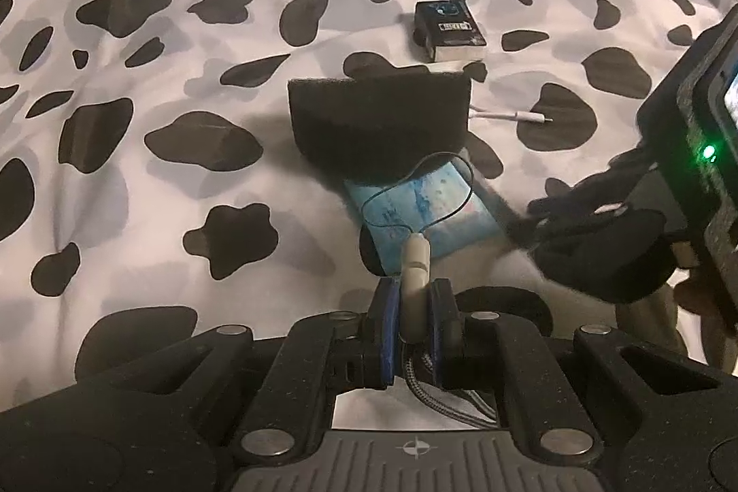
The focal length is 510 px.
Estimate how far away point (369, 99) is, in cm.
31.7
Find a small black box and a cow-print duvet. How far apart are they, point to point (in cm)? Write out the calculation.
Small black box: at (447, 30), depth: about 44.1 cm
Cow-print duvet: at (96, 187), depth: about 29.4 cm
Gap across the image: about 28.1 cm
Depth gap = 44.1 - 29.4 = 14.7 cm
Total distance = sqrt(gap across the image^2 + depth gap^2) = sqrt(28.1^2 + 14.7^2) = 31.7 cm
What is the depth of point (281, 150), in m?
0.35
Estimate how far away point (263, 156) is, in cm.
34.4
